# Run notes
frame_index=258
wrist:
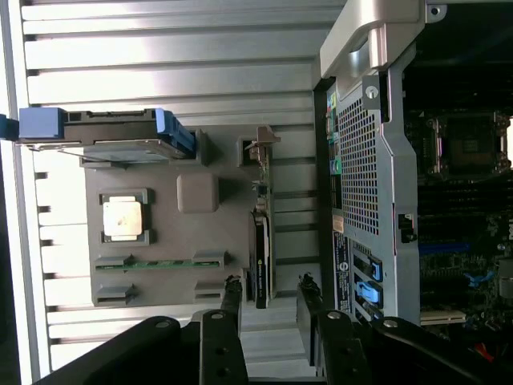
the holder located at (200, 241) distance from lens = 0.369 meters
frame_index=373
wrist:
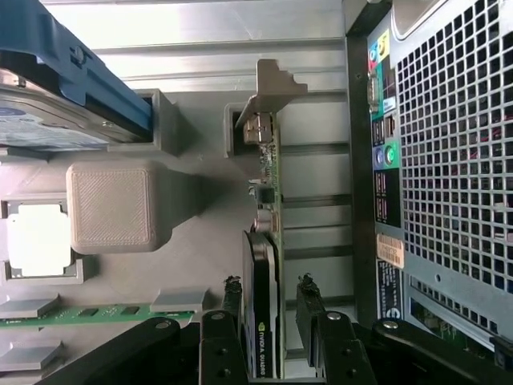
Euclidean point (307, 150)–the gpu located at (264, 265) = 0.113 meters
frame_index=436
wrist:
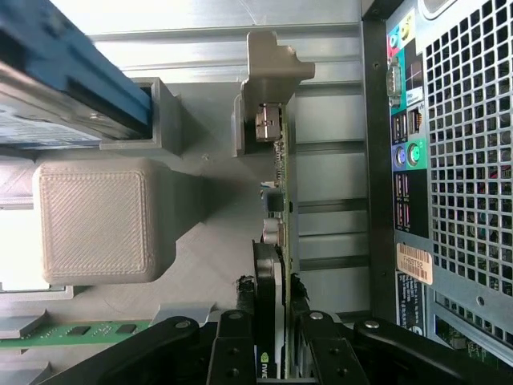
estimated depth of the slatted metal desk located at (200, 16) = 0.212 meters
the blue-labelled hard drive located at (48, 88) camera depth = 0.089 meters
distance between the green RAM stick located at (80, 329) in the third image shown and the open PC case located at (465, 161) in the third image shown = 0.236 meters
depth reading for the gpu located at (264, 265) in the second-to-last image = 0.160 meters
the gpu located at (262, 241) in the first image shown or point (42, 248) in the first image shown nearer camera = the gpu located at (262, 241) in the first image shown
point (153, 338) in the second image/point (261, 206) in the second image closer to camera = point (153, 338) in the second image
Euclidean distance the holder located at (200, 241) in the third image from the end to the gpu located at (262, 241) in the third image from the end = 0.104 meters
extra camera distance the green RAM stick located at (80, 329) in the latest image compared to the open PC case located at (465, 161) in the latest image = 0.060 meters
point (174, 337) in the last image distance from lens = 0.091 meters
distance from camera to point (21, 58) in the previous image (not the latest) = 0.083 meters
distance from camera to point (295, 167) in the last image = 0.219 meters
